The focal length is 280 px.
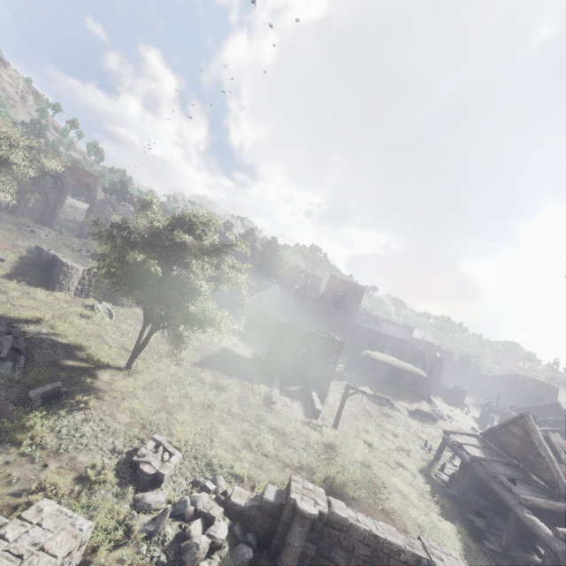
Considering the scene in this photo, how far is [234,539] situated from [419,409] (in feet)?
92.6

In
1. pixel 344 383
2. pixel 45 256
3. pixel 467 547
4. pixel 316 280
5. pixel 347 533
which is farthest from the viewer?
pixel 316 280

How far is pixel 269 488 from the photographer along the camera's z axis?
9953 mm

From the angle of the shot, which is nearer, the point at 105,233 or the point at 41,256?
the point at 105,233

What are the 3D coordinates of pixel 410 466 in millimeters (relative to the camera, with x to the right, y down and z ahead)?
(8975, 12888, 19875)

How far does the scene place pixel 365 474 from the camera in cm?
1503

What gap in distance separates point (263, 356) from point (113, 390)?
17.3 metres

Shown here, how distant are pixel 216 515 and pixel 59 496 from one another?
4.43m

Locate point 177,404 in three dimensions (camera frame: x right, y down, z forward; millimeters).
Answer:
(-5581, 6422, 14945)

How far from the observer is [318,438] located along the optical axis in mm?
16547

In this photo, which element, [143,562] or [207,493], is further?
[207,493]

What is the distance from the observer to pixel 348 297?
150ft

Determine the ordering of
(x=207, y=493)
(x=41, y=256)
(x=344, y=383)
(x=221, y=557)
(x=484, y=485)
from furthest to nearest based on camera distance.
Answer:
(x=344, y=383) > (x=41, y=256) > (x=484, y=485) > (x=207, y=493) > (x=221, y=557)

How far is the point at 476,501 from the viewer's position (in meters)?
16.9

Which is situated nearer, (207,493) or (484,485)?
(207,493)

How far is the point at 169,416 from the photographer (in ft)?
44.7

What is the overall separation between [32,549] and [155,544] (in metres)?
3.75

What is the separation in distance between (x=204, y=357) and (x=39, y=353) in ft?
32.8

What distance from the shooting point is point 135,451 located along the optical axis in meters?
10.5

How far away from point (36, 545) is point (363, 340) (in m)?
43.9

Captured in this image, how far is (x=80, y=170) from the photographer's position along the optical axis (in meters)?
40.9

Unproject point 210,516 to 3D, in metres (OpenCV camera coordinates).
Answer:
(-2.24, 7.19, 8.70)

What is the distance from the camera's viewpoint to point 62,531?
5.59m
